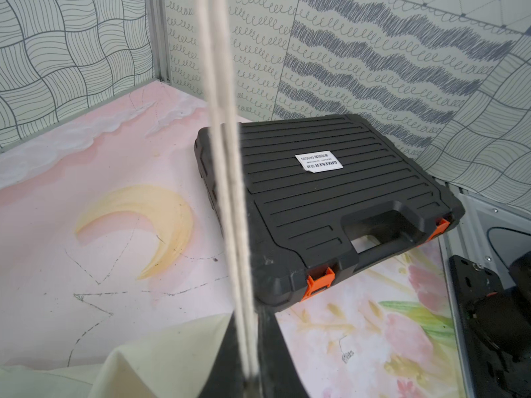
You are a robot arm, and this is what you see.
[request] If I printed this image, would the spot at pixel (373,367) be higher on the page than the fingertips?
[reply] No
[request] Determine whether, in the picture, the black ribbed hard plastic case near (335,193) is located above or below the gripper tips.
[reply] Above
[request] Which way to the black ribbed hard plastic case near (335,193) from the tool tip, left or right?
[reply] Right
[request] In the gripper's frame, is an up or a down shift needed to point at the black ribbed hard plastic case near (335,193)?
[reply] Down
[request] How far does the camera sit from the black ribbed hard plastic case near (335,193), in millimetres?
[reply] Roughly 315 mm
